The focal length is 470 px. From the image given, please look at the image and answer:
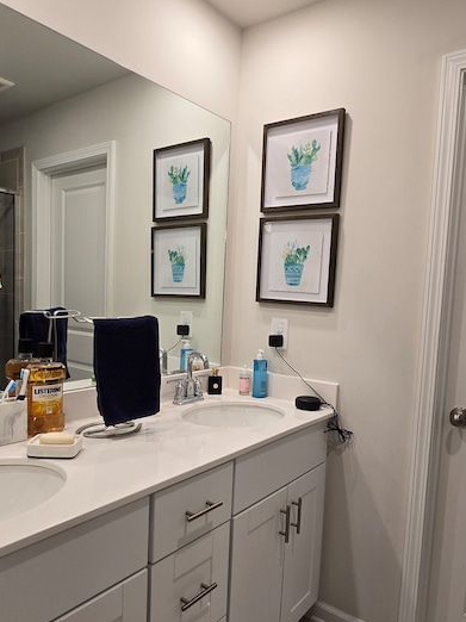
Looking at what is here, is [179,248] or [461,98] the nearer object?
[461,98]

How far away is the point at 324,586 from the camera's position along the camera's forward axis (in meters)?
1.82

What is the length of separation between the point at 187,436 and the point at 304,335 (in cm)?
68

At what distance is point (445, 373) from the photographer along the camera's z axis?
5.28 feet

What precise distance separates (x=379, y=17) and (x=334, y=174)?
0.54m

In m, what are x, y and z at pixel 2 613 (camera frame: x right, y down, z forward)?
(-0.39, 0.51, 0.77)

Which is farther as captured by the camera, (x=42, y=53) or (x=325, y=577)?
(x=325, y=577)

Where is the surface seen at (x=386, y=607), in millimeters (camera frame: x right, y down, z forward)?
(558, 1078, 1672)

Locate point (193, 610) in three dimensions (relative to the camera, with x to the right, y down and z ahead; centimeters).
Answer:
(-10, 77, 117)

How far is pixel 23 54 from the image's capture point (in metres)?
1.33

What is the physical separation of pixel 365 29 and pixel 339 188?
0.55 m

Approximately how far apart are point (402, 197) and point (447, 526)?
1154 mm

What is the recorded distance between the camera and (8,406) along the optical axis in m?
1.23

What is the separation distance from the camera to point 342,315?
1764 mm

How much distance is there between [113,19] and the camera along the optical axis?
1.53 meters

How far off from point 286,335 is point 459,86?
1019mm

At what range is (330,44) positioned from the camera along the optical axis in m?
1.80

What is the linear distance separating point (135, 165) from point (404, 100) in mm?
947

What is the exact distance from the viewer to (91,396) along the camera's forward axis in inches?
59.8

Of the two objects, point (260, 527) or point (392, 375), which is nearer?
point (260, 527)

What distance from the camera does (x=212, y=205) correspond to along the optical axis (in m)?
1.99
